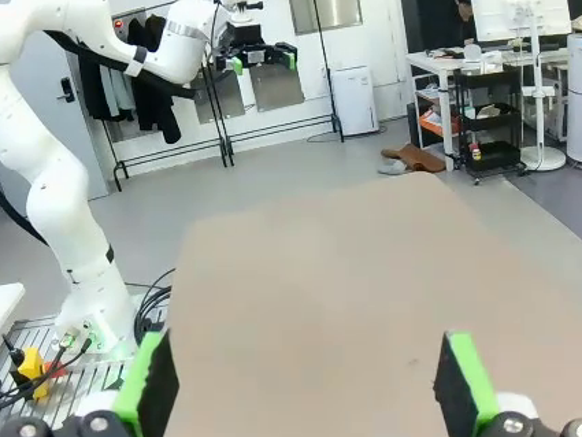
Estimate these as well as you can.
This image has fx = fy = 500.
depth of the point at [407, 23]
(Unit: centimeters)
The camera is 399.5 centimeters from the point at [407, 23].
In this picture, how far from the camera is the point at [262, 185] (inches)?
Depth: 142.4 inches.
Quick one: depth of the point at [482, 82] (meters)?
2.693 meters from the camera.
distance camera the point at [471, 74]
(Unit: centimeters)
Looks like 269.6 centimeters.
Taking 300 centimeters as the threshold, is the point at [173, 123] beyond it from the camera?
Yes.
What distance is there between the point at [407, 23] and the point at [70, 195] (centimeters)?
About 385.5 centimeters, straight-line.
